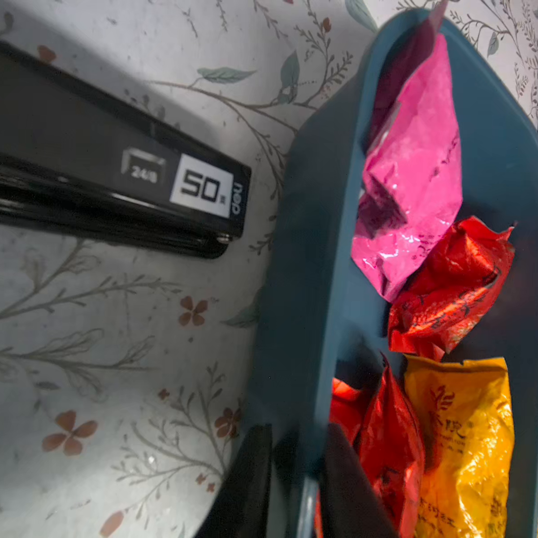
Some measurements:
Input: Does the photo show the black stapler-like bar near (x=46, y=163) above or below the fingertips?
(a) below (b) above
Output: b
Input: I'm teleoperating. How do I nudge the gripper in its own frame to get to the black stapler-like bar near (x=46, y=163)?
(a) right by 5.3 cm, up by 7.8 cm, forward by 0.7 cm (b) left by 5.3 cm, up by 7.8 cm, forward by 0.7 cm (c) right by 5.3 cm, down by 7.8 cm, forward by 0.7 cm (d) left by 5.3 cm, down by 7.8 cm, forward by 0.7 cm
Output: b
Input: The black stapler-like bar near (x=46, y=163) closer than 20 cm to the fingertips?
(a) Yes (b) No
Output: a
